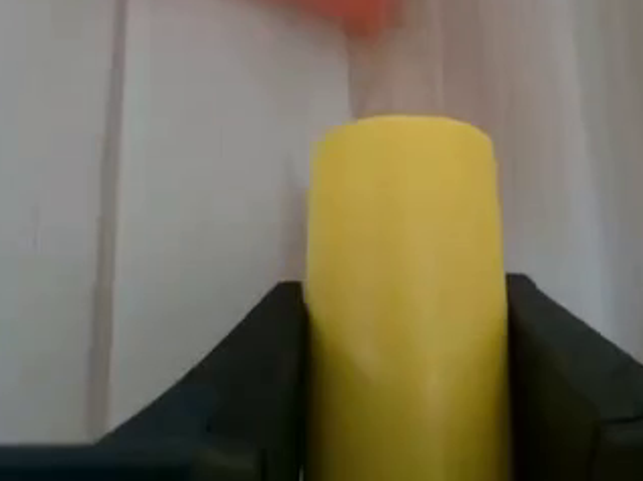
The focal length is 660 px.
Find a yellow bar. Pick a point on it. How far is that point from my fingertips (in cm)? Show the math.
Where the fingertips would meet: at (379, 316), depth ≈ 10.9 cm
Yellow bar: at (403, 320), depth ≈ 8.3 cm
Forward = object depth - fingertip depth = 8.3 - 10.9 = -2.6 cm
Right of the fingertips ≈ 0.1 cm
Down from the fingertips ≈ -0.4 cm
Distance = √(forward² + right² + down²) = √((-2.6)² + 0.1² + (-0.4)²) = 2.6 cm
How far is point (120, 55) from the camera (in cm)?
12.0
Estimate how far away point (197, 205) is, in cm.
11.4
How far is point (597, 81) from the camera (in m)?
0.116
